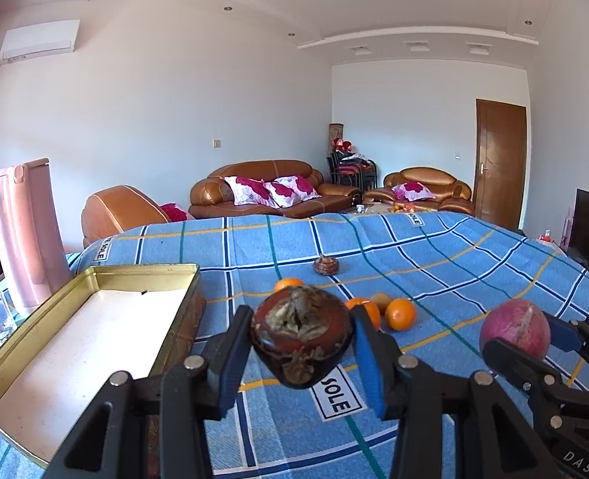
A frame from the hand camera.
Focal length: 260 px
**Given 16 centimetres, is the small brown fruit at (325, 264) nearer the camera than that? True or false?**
false

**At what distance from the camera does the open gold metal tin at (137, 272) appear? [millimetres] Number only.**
315

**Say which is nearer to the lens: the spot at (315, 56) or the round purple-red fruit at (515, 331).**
round purple-red fruit at (515, 331)

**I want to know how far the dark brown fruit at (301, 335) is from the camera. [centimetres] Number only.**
9.5

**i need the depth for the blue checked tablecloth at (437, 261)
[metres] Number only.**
0.425

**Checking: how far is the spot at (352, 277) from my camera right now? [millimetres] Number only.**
390

